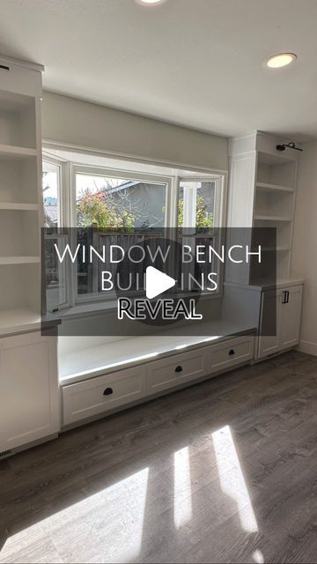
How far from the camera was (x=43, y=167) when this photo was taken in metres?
2.89

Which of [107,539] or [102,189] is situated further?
[102,189]

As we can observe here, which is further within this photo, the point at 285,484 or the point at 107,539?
the point at 285,484

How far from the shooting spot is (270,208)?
4.40 meters

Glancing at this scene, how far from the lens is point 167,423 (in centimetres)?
271

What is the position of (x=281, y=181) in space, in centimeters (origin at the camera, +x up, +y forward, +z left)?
(122, 427, -150)

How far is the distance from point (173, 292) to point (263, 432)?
176cm

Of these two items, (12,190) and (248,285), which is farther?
(248,285)

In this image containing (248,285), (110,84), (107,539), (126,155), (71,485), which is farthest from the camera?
(248,285)

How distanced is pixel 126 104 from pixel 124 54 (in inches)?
33.6

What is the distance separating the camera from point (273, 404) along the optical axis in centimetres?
306

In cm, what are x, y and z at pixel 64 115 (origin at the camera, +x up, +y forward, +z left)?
(130, 273, 73)

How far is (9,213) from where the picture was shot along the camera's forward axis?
2504mm

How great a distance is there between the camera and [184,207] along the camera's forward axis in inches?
156

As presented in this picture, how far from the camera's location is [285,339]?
13.7 ft

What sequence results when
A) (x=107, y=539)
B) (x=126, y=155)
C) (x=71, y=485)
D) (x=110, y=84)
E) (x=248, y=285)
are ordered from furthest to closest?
(x=248, y=285)
(x=126, y=155)
(x=110, y=84)
(x=71, y=485)
(x=107, y=539)

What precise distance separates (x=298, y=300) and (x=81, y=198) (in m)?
2.78

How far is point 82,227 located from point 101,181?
19.4 inches

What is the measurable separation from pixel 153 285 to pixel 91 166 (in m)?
1.36

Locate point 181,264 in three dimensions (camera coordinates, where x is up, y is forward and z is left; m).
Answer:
(0.20, 4.02, -0.27)

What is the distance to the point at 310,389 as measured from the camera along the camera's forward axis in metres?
3.36

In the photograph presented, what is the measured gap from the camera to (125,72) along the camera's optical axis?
228 centimetres

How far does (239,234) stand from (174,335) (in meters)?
1.36
